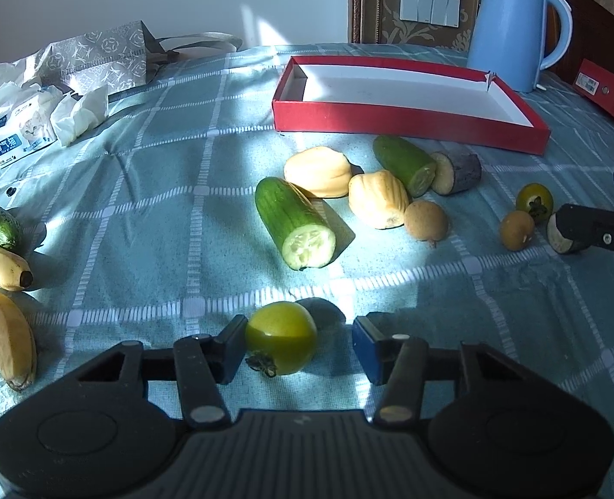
[INFO] depth to the point at x=98, y=322 (m): 0.171
[INFO] d(the point at x=391, y=270, the point at x=137, y=72) (m): 0.500
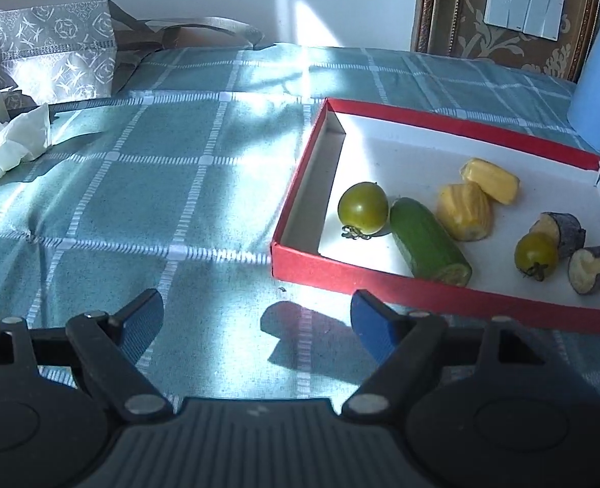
[INFO] depth to the point at x=343, y=374 (m): 0.205
[INFO] d(the point at x=355, y=103, the point at x=124, y=49) (m): 0.355
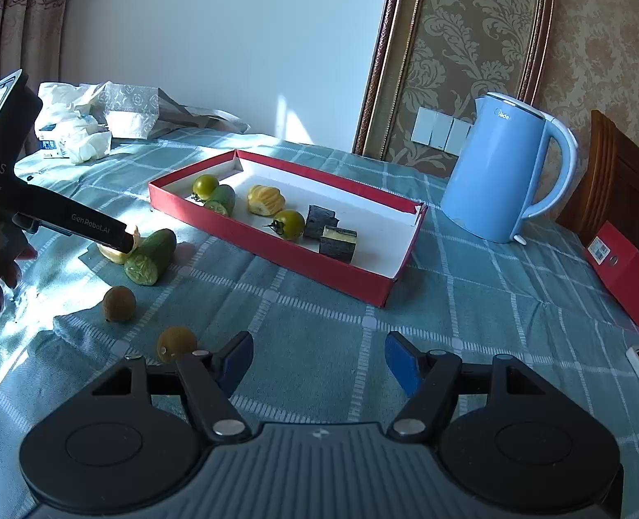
[INFO] depth to the point at x=477, y=349 (m): 0.258
[INFO] d(the point at x=225, y=273, the point at x=212, y=181) (m): 0.151
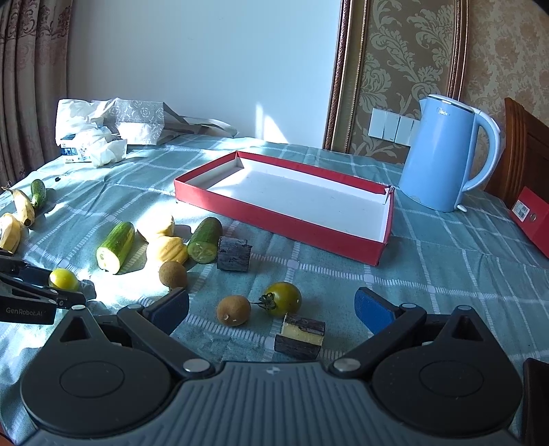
[INFO] depth to the point at x=254, y=268 (m): 0.283
[INFO] d(the point at x=315, y=75, the point at x=212, y=313) (m): 0.761
